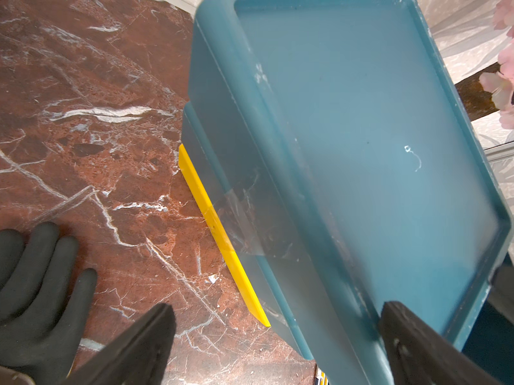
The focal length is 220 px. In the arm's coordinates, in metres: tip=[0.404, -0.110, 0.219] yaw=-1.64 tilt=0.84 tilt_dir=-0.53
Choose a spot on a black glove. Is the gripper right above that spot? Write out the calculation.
Black glove: at (26, 333)
Going straight down, the gripper lands at: (204, 273)
Error right in the image ≈ -0.146 m
Error up in the image ≈ -0.037 m
Image right, in the arm's axes = (cos(yaw), sin(yaw)) = (cos(-1.64), sin(-1.64)) = (-0.069, -0.998)
Image up, in the arm's axes = (-sin(yaw), cos(yaw)) = (0.998, -0.069)
Move = error right × image right + error up × image up = -0.146 × (-0.069, -0.998) + (-0.037) × (0.998, -0.069) = (-0.027, 0.148) m
New position = tip + move = (0.404, -0.110) + (-0.027, 0.148) = (0.377, 0.038) m
Length of the move = √((-0.027)² + 0.148²) = 0.150 m
Lined up (within 0.02 m)? 0.150 ≥ 0.02, so no
